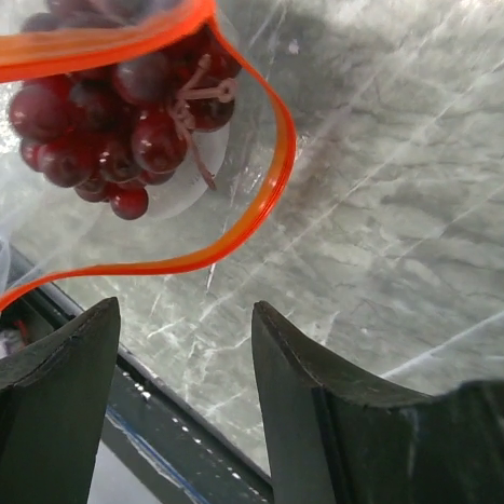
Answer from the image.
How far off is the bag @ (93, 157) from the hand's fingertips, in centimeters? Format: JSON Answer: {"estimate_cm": 6.9}
